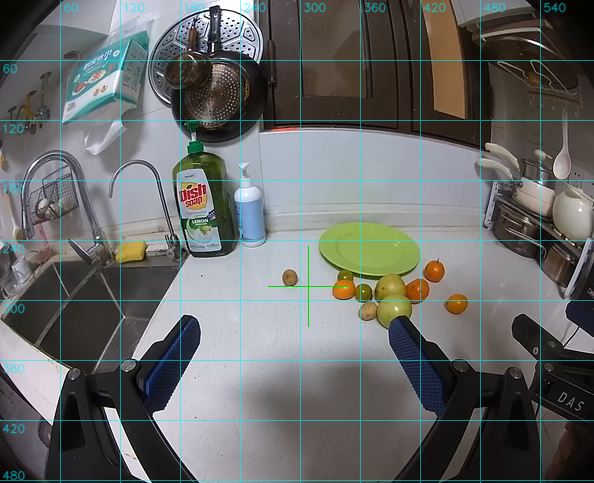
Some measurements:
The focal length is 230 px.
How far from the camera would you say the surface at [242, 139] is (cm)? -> 47.6 cm
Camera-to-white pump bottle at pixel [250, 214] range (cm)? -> 47.4 cm
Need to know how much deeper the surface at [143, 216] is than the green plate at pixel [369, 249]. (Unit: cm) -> 8.0 cm
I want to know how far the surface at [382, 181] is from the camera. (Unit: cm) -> 53.6 cm
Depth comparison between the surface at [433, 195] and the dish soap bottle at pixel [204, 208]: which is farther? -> The surface at [433, 195]
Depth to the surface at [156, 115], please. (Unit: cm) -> 41.8 cm
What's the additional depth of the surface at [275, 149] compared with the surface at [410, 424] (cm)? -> 32.3 cm
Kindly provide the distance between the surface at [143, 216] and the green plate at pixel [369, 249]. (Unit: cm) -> 62.3 cm
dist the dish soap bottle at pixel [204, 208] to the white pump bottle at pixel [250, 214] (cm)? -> 9.8 cm
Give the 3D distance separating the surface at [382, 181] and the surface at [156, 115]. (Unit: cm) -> 60.9 cm
